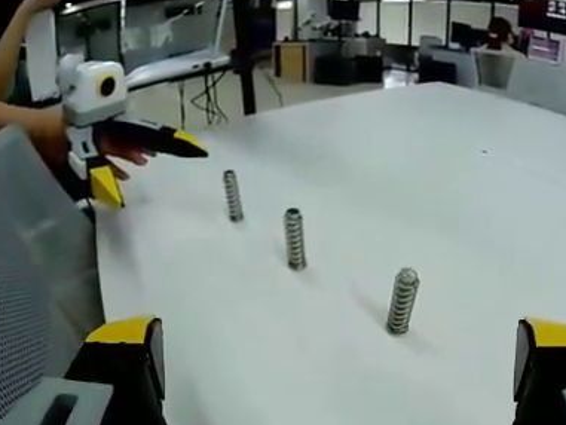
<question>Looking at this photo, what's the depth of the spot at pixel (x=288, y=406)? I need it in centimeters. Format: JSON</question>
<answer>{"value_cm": 17.2}</answer>
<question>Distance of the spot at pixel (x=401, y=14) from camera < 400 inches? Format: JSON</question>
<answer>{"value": true}</answer>
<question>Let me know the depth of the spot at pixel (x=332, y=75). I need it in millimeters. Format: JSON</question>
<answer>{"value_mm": 4879}</answer>
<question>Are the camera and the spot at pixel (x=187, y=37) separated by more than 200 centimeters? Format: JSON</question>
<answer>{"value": true}</answer>
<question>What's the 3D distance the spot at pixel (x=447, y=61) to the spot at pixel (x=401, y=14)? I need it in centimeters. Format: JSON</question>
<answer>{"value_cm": 174.7}</answer>
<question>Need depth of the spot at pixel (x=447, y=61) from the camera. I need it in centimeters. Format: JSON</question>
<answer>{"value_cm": 378.9}</answer>
